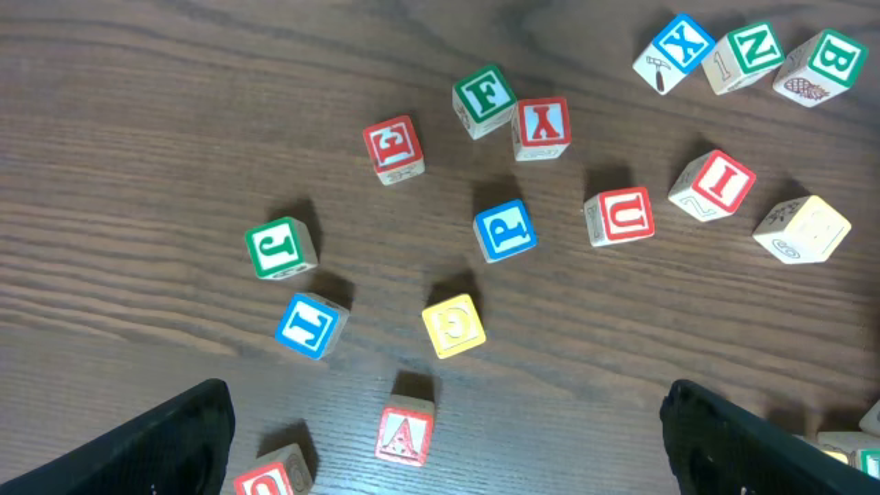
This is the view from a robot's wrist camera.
which direction does the yellow cube at (450, 316) need to be dragged to reach the green-lettered cube at (279, 239), right or left?
left
Is the red-lettered cube at (389, 136) right or left of the gripper's fingertips from this viewpoint?
left
Hey, if I nudge the gripper 3 inches forward, are the fingertips going to end up past the green-lettered cube at (279, 239)? Return a boolean.
False
